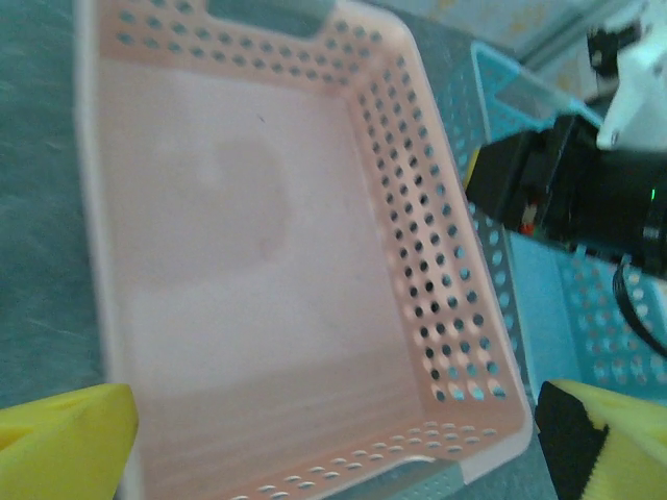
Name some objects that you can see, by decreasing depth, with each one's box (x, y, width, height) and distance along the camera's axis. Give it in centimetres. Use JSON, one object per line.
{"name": "blue plastic basket", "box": [472, 43, 195, 358], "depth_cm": 41.8}
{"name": "pink plastic basket", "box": [78, 0, 455, 500], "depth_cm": 27.2}

